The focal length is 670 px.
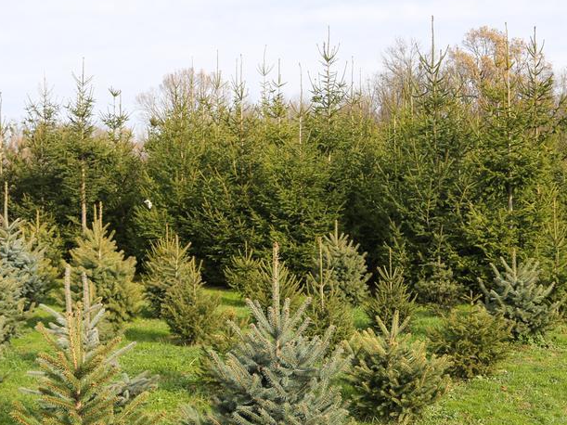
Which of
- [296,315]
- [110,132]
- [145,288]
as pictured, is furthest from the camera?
[110,132]

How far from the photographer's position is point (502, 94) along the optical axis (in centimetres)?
1298

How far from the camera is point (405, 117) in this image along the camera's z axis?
15162mm

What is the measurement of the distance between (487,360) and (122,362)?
17.1 ft

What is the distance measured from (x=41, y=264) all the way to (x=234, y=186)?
520 centimetres

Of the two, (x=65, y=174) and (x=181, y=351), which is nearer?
(x=181, y=351)

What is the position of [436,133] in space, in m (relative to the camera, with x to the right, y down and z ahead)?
(3.01, -1.56, 13.26)

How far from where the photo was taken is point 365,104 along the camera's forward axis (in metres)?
26.0

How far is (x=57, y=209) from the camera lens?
61.0 ft

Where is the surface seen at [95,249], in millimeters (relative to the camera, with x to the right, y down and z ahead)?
(-3313, 647, 11631)

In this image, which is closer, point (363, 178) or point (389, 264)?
point (389, 264)

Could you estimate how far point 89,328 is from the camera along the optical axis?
6250mm

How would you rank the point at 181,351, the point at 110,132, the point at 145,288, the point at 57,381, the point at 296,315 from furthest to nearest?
1. the point at 110,132
2. the point at 145,288
3. the point at 181,351
4. the point at 296,315
5. the point at 57,381

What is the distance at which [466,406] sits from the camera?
802 centimetres

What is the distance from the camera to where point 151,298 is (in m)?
12.1

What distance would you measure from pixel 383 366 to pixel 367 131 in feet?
37.2

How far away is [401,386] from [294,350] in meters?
1.98

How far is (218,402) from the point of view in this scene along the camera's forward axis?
234 inches

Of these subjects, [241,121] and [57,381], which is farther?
[241,121]

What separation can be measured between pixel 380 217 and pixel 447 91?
9.83 feet

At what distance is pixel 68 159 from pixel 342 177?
304 inches

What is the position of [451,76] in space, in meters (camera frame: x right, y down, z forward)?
(3.81, -3.08, 15.31)

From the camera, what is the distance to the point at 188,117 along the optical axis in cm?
1899
